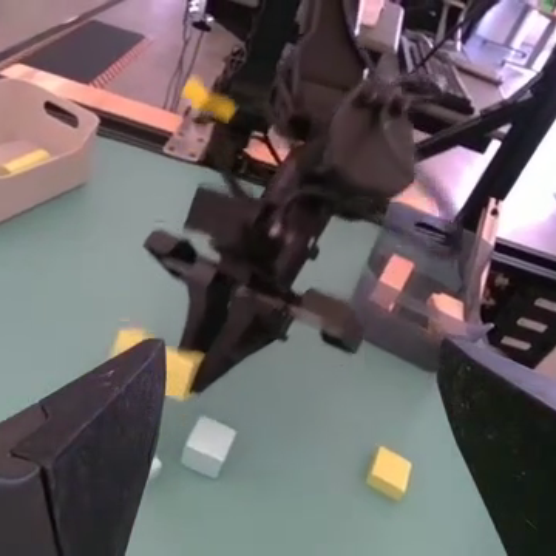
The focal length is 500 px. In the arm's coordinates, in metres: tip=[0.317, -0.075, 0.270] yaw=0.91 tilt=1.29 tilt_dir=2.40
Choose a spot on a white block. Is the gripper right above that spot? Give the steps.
White block: at (210, 439)
Where the gripper would land: below the image
Error right in the image: about 0.022 m
Error up in the image: about 0.150 m
Image right, in the arm's axes = (cos(yaw), sin(yaw)) = (cos(0.91), sin(0.91)) = (0.614, 0.790)
Image up, in the arm's axes = (-sin(yaw), cos(yaw)) = (-0.790, 0.614)
Move = error right * image right + error up * image up = 0.022 * (0.614, 0.790) + 0.150 * (-0.790, 0.614) = (-0.105, 0.109) m
New position = tip + move = (0.317, -0.075) + (-0.105, 0.109) = (0.212, 0.034) m
Distance to move = sqrt((-0.105)^2 + 0.109^2) = 0.151 m
Lined up (within 0.02 m)? 0.151 >= 0.02, so no
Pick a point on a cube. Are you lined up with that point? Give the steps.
Cube: at (388, 476)
Where the gripper would land: below the image
Error right in the image: about 0.171 m
Error up in the image: about 0.152 m
Image right, in the arm's axes = (cos(yaw), sin(yaw)) = (cos(0.91), sin(0.91)) = (0.614, 0.790)
Image up, in the arm's axes = (-sin(yaw), cos(yaw)) = (-0.790, 0.614)
Move = error right * image right + error up * image up = 0.171 * (0.614, 0.790) + 0.152 * (-0.790, 0.614) = (-0.015, 0.228) m
New position = tip + move = (0.317, -0.075) + (-0.015, 0.228) = (0.302, 0.153) m
Distance to move = sqrt((-0.015)^2 + 0.228^2) = 0.228 m
Lined up (within 0.02 m)? 0.228 >= 0.02, so no
